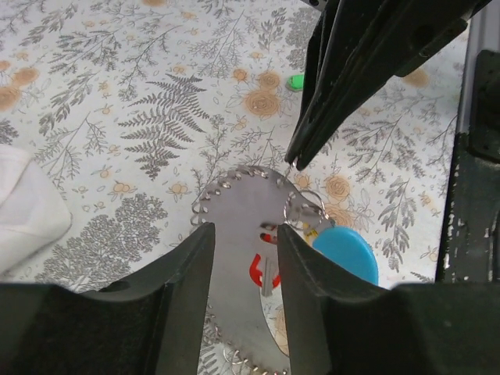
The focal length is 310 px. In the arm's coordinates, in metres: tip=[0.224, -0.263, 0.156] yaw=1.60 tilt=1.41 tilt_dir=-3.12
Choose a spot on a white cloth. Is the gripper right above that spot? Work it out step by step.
White cloth: pixel (35, 218)
Spot straight below the gripper: (238, 293)
Gap right in the picture ≈ -0.179 m
Gap up in the picture ≈ 0.053 m
Picture right, in the arm's axes = (cos(yaw), sin(yaw)) = (cos(1.60), sin(1.60)) = (-0.029, 1.000)
Picture up, in the arm's axes = (-sin(yaw), cos(yaw)) = (-1.000, -0.029)
Move = gap right × picture right + gap up × picture up = -0.179 × (-0.029, 1.000) + 0.053 × (-1.000, -0.029) = (-0.048, -0.181) m
New position = tip + move = (0.224, -0.263) + (-0.048, -0.181) = (0.176, -0.444) m
Distance to move = √((-0.048)² + (-0.181)²) = 0.187 m
Lined up (within 0.02 m)? 0.187 ≥ 0.02, so no
